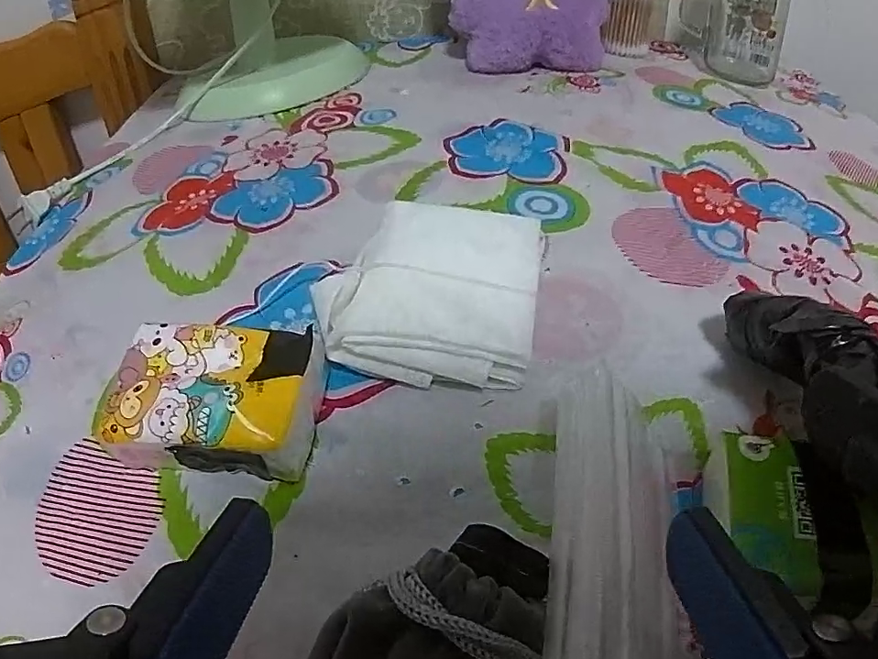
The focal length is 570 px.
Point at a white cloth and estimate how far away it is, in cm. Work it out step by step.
Pixel: (438, 297)
Edges: (316, 283), (535, 308)
Size in the image = √((535 − 316)² + (308 − 283)²) = 220 px
Physical size ≈ 8.1 cm
Depth = focal length × physical size ÷ size in the image = 570 × 8.1 ÷ 220 = 21.0 cm
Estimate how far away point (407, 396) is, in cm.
19.6
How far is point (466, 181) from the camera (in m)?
0.300
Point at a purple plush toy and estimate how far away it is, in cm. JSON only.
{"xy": [530, 4], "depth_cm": 39.4}
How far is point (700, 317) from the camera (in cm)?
22.3
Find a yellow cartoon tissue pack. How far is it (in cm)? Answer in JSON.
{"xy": [198, 397], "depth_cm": 16.3}
